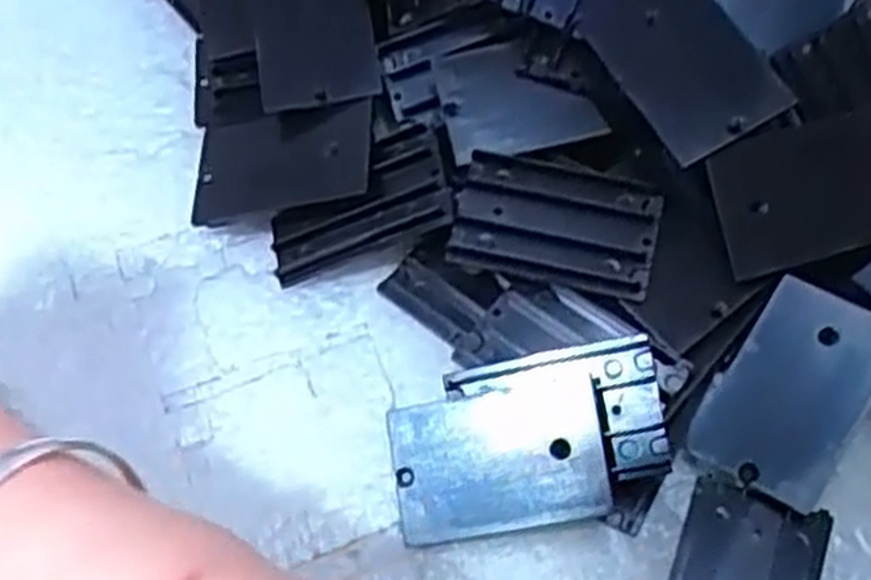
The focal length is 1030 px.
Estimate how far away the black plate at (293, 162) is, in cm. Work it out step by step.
Edge pixels: (197, 178), (370, 148)
Physical size ≈ 5.2 cm
Size in the image = √((370 - 197)² + (178 - 148)²) = 176 px
Depth = focal length × physical size / size in the image = 1030 × 5.2 / 176 = 30.4 cm
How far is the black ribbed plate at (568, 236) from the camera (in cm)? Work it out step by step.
Edge pixels: (455, 202), (656, 246)
Physical size ≈ 5.6 cm
Size in the image = √((656 - 455)² + (246 - 202)²) = 206 px
Depth = focal length × physical size / size in the image = 1030 × 5.6 / 206 = 28.0 cm
